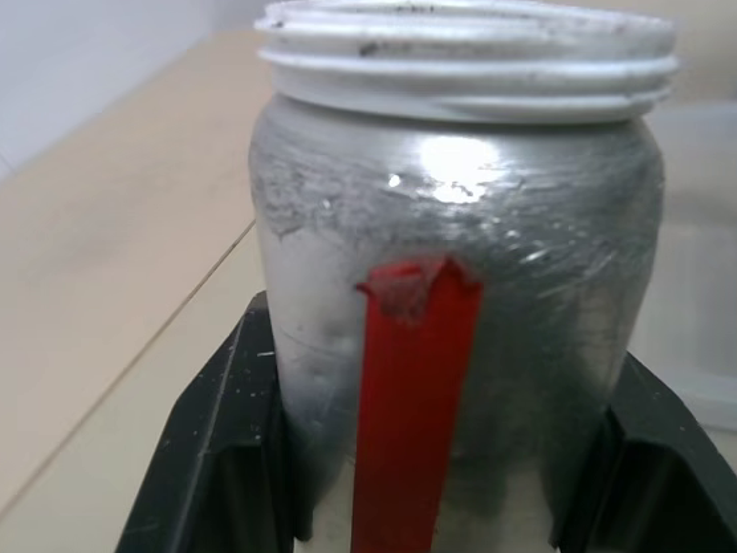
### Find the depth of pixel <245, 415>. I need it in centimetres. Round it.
roughly 6 centimetres

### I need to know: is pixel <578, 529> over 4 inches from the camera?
no

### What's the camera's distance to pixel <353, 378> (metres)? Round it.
roughly 0.06 metres

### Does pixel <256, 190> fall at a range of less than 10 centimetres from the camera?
yes

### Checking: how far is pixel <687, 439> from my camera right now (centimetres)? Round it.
roughly 6 centimetres

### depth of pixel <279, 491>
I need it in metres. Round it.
roughly 0.06 metres

